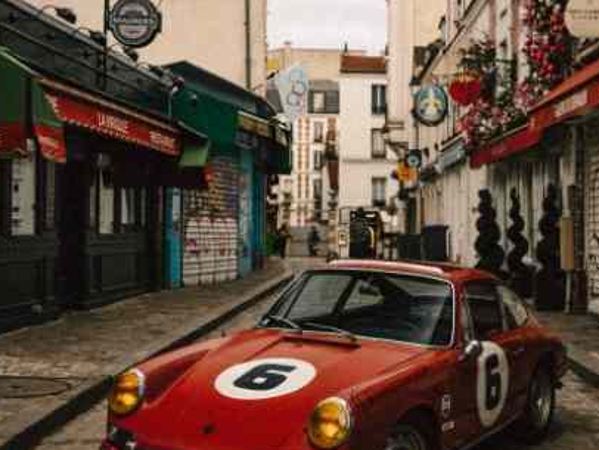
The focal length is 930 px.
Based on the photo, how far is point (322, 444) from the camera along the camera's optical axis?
14.1 feet

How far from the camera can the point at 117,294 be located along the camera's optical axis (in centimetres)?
1589

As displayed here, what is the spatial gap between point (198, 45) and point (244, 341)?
82.1 ft

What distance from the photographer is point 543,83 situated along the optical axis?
51.6ft

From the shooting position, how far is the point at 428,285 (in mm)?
5810

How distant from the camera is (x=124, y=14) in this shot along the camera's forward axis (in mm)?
16944

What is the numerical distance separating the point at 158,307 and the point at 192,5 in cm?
1664

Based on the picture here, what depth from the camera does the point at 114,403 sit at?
4.97 meters

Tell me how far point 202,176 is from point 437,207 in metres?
21.3

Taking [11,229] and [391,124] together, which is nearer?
[11,229]

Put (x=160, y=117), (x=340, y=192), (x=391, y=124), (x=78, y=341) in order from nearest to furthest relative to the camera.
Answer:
(x=78, y=341)
(x=160, y=117)
(x=391, y=124)
(x=340, y=192)

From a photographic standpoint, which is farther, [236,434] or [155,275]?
[155,275]

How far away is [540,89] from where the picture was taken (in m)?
16.1

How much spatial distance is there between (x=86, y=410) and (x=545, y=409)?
12.1 ft

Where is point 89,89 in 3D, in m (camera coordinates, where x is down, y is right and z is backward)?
(-1.90, -2.93, -13.23)

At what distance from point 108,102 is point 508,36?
38.8ft

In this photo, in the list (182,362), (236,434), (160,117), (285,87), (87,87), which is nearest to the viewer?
(236,434)

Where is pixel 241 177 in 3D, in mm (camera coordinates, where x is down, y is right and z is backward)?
(-1231, -1508, -24388)

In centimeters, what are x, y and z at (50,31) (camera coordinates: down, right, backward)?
(-256, -328, -1255)

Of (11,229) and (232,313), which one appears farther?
(232,313)

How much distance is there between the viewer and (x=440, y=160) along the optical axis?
109 ft

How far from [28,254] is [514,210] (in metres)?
10.4

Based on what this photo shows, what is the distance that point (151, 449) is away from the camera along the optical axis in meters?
4.60
